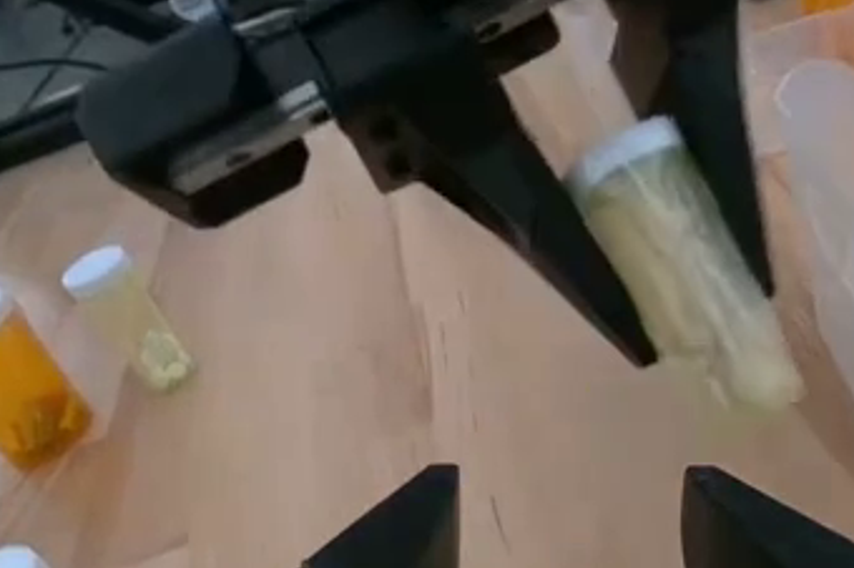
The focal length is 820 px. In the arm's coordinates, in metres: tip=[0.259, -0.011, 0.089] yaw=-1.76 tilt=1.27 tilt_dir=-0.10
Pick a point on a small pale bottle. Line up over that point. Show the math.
Small pale bottle: at (684, 252)
Where the gripper would land: below the picture
Gap right in the picture ≈ 0.024 m
Gap up in the picture ≈ 0.068 m
Picture right, in the arm's axes = (cos(yaw), sin(yaw)) = (cos(-1.76), sin(-1.76)) = (-0.188, -0.982)
Picture up, in the arm's axes = (-sin(yaw), cos(yaw)) = (0.982, -0.188)
Move = gap right × picture right + gap up × picture up = 0.024 × (-0.188, -0.982) + 0.068 × (0.982, -0.188) = (0.062, -0.036) m
New position = tip + move = (0.259, -0.011) + (0.062, -0.036) = (0.321, -0.047) m
Distance to move = √(0.062² + (-0.036)²) = 0.072 m
Lined up to begin with (within 0.02 m)? 0.072 ≥ 0.02, so no
